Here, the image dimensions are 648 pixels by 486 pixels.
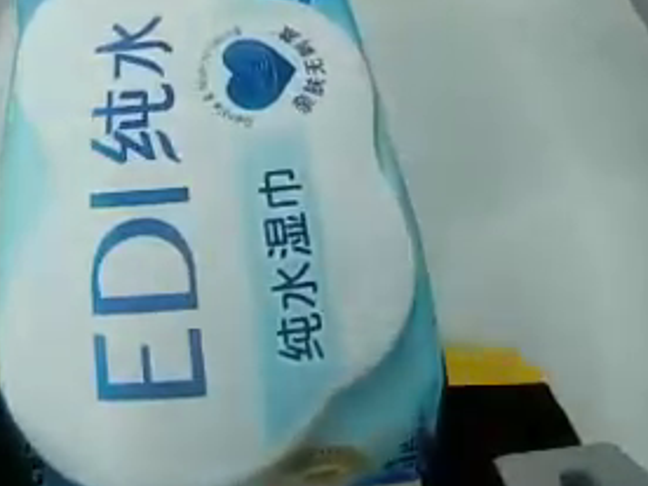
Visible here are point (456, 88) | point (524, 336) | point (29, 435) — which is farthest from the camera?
point (456, 88)

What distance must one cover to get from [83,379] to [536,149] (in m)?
0.159

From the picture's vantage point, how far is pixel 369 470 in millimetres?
95

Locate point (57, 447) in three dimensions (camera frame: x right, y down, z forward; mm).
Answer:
(-42, 38, 72)

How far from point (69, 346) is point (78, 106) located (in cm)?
4.7

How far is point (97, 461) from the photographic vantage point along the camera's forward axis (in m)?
0.073

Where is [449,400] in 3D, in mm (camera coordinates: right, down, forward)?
(25, 31, 91)

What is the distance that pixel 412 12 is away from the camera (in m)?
0.177

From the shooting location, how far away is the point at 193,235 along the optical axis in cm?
8.5

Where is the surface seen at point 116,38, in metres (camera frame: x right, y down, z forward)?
(-0.044, -0.043, 0.093)

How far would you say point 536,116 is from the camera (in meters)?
0.172

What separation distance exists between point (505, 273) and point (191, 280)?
0.108 metres

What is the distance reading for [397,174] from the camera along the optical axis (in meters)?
0.099

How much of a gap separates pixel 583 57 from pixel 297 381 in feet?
0.600

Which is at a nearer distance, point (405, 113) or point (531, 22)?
point (405, 113)

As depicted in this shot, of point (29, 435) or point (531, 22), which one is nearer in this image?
point (29, 435)

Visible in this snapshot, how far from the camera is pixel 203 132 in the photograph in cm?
9.0

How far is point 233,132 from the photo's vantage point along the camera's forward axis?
0.300ft

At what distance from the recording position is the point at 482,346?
14.7 centimetres

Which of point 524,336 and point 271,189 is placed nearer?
point 271,189

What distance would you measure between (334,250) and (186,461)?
0.045m

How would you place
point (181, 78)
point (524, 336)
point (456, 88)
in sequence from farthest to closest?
point (456, 88) → point (524, 336) → point (181, 78)

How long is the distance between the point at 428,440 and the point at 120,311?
2.52 inches
